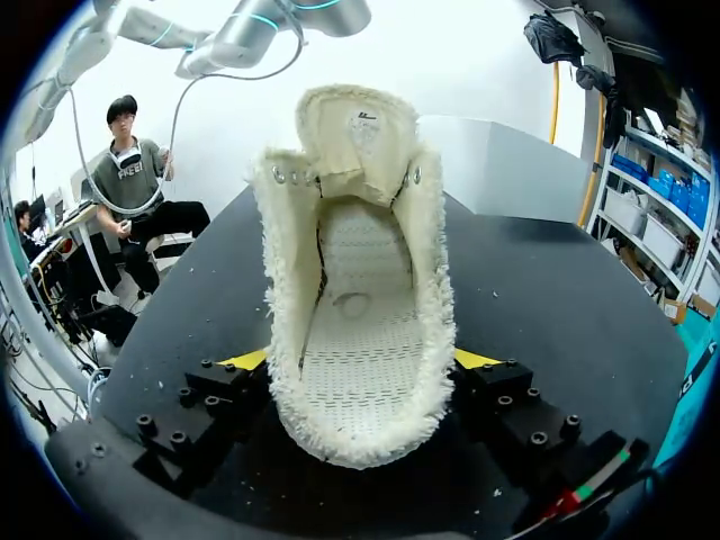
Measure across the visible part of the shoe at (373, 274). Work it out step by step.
Physical size ≈ 7.3 cm
Edges: (270, 283), (447, 268)
Size in pixels = √((447 - 270)² + (283 - 268)²) = 178 px
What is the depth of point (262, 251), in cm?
21.5
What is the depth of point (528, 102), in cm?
103.4
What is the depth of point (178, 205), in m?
1.039
